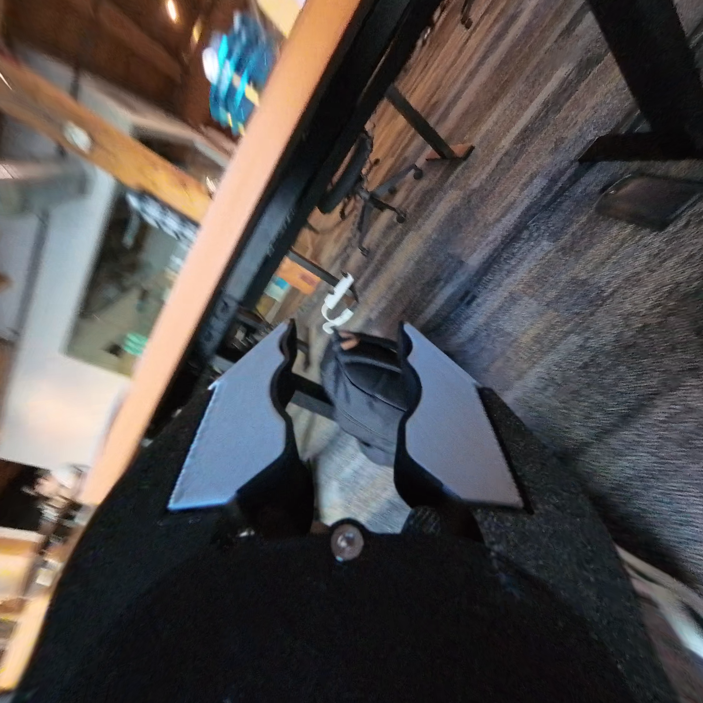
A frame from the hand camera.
(1) Report the depth value at the surface at column 282, row 58. No need to be exact. Use a full sentence.
Solution: The surface at column 282, row 58 sits 22 cm from the camera.
(2) Determine whether the surface at column 306, row 493 or the surface at column 408, row 208 is closer to the camera. Use a full sentence.
Solution: In this photo, of the surface at column 306, row 493 and the surface at column 408, row 208, the one closer to the camera is the surface at column 306, row 493.
(3) please estimate depth for the surface at column 85, row 311
No need to be exact. Use a full sentence.
Solution: From where the picture was taken, the surface at column 85, row 311 is about 438 cm away.
(4) Of the two, the surface at column 8, row 368 and the surface at column 491, row 409, which is closest to the camera? Use a full sentence.
Solution: The nearer to the camera, of the surface at column 8, row 368 and the surface at column 491, row 409, is the surface at column 491, row 409.
(5) Estimate the camera's range to the surface at column 25, row 345. No need to be exact. Use a full sentence.
Solution: From the viewpoint of this photo, the surface at column 25, row 345 is 443 cm away.
(6) how far apart the surface at column 25, row 345 and the surface at column 408, row 208
No need to be exact. Use a full sentence.
Solution: The 3D distance between the surface at column 25, row 345 and the surface at column 408, row 208 comes to 588 cm.
